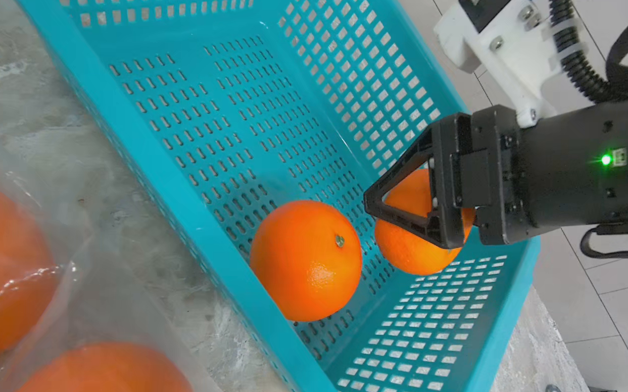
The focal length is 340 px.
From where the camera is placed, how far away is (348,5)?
32.5 centimetres

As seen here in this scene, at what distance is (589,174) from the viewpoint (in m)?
0.151

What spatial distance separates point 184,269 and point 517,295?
231 mm

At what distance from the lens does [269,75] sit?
1.127ft

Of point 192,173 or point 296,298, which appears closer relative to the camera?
point 296,298

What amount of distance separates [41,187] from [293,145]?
0.604ft

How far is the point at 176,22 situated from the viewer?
29.6 cm

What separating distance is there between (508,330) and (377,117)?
210 millimetres

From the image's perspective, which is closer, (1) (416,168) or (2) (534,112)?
(2) (534,112)

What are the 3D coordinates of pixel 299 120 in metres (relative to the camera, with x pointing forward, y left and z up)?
(0.339, 0.013, 0.065)

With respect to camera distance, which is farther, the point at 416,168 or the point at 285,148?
the point at 285,148

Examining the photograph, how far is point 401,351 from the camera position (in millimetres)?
218

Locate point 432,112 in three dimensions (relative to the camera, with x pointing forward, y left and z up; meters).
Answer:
(0.307, -0.106, 0.068)

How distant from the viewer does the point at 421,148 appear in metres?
0.209

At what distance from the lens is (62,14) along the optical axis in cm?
14.6

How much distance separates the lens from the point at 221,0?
317 millimetres

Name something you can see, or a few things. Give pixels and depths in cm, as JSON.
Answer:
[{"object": "free orange", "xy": [306, 260], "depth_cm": 19.9}]

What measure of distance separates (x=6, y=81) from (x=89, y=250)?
4.33 inches
